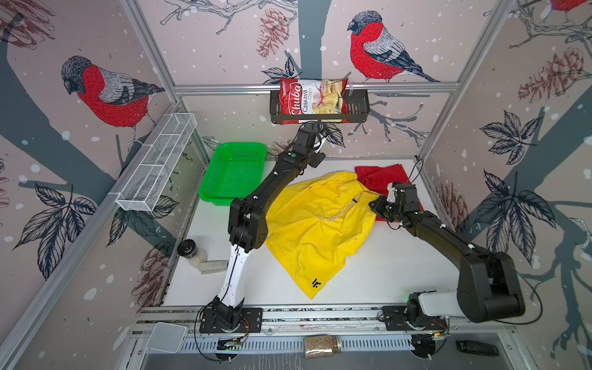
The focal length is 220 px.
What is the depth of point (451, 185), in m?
1.025
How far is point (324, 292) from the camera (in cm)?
81.0
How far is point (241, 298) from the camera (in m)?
0.657
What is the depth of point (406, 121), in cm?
110.4
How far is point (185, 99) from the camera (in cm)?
99.1
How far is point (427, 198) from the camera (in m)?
1.067
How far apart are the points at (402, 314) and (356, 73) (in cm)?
91.6
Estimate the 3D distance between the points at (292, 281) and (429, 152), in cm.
96.1
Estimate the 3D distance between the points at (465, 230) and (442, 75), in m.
0.652
